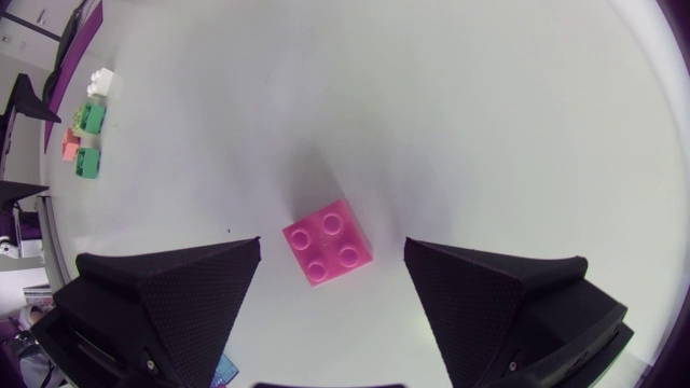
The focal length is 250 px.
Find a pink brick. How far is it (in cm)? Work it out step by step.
Location: (328, 243)
Edge pixels: (312, 212), (343, 274)
Apparent span = sqrt((343 - 312)^2 + (274 - 212)^2) = 69 px
True span: about 3.1 cm
Distance = focal length * true span / apparent span = 250 * 3.1 / 69 = 11.2 cm
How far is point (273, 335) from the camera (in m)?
0.126
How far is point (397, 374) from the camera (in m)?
0.112
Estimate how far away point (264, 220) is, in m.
0.130
